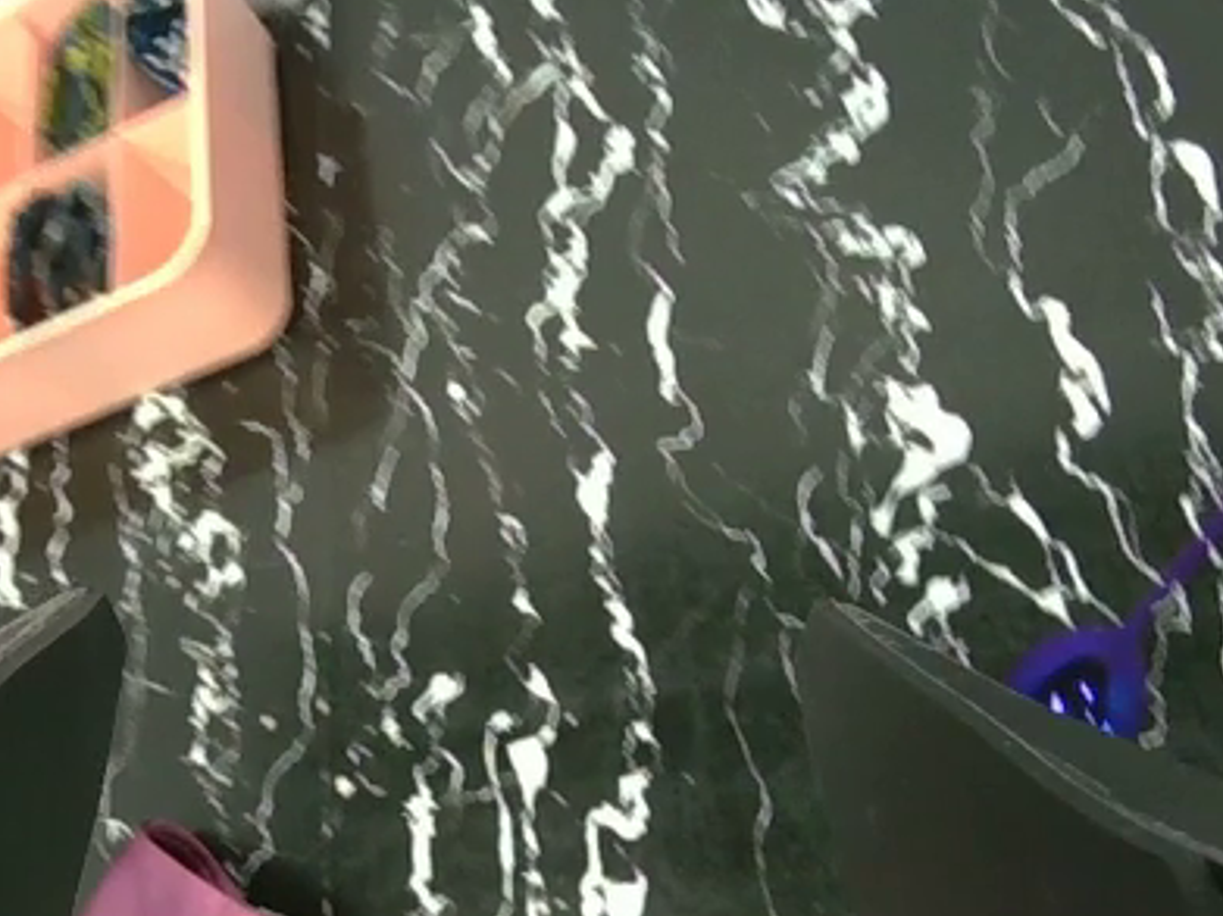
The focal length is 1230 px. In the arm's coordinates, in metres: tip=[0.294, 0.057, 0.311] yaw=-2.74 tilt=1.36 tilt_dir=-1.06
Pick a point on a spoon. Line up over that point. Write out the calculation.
Spoon: pixel (1090, 673)
Where the gripper would land: (881, 905)
Gap right in the picture ≈ 0.075 m
Gap up in the picture ≈ 0.064 m
Picture right, in the arm's axes = (cos(yaw), sin(yaw)) = (cos(-2.74), sin(-2.74)) = (-0.920, -0.391)
Picture up, in the arm's axes = (-sin(yaw), cos(yaw)) = (0.391, -0.920)
Move = gap right · picture right + gap up · picture up = 0.075 · (-0.920, -0.391) + 0.064 · (0.391, -0.920) = (-0.044, -0.088) m
Goal = tip + move = (0.294, 0.057) + (-0.044, -0.088) = (0.250, -0.031) m
Length of the move = √((-0.044)² + (-0.088)²) = 0.098 m
Lined up already (within 0.02 m)? 0.098 ≥ 0.02, so no
